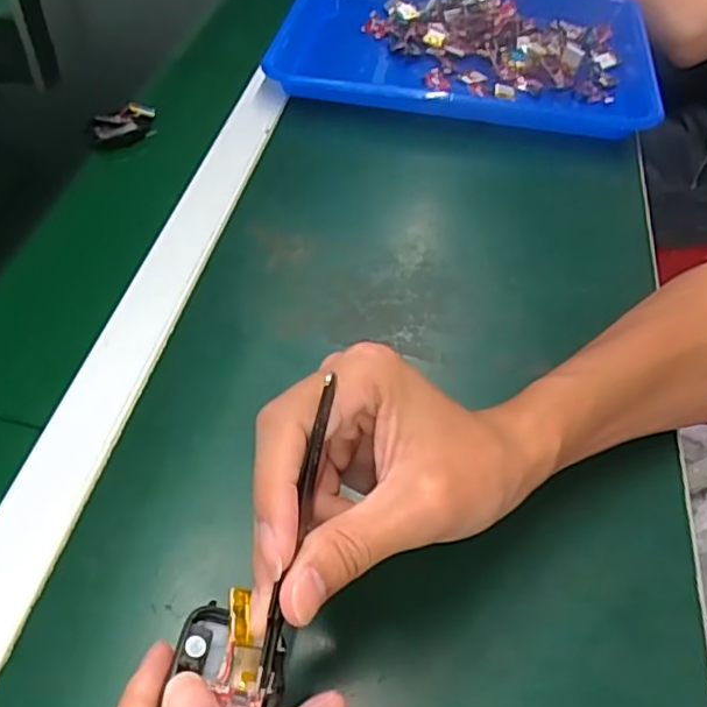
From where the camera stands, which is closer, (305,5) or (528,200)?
(528,200)

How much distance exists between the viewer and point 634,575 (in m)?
0.327

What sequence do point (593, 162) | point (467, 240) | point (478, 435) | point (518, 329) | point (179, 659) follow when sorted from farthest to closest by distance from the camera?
point (593, 162) → point (467, 240) → point (518, 329) → point (478, 435) → point (179, 659)

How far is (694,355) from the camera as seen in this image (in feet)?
1.142

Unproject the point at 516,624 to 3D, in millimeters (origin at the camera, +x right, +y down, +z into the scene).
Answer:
(73, 123, 309)

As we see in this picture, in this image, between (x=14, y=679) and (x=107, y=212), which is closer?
(x=14, y=679)

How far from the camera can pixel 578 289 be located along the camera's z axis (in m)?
0.450

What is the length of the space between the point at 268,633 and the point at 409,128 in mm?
461

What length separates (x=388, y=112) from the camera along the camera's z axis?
1.906 ft

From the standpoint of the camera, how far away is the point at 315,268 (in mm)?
454

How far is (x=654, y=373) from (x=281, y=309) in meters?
0.217

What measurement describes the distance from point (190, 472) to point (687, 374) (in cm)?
25.8

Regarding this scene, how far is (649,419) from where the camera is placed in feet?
1.144

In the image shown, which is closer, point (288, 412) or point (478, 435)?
point (288, 412)

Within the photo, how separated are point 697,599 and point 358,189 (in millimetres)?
352

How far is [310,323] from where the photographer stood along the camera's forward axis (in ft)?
1.369

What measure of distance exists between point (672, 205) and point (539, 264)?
0.532m

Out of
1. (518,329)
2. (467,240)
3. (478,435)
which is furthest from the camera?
(467,240)

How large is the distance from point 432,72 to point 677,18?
0.859ft

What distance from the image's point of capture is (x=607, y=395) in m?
0.319

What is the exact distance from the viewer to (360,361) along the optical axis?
25.3cm

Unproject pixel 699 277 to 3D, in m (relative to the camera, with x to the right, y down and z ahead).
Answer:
(0.192, -0.043, 0.387)

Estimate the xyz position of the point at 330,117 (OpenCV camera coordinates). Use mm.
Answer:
(-21, -207, 578)
